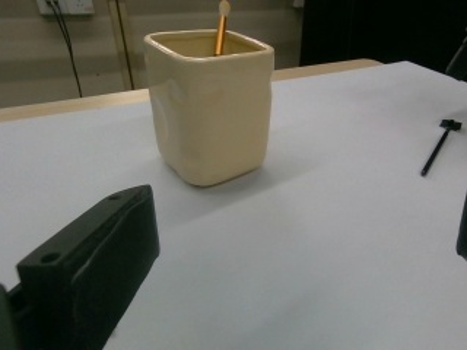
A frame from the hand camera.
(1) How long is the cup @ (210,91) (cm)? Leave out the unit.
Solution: 13.8
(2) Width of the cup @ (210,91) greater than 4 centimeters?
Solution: yes
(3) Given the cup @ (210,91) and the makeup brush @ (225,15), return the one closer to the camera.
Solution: cup
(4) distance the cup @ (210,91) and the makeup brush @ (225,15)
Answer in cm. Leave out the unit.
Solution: 10.1
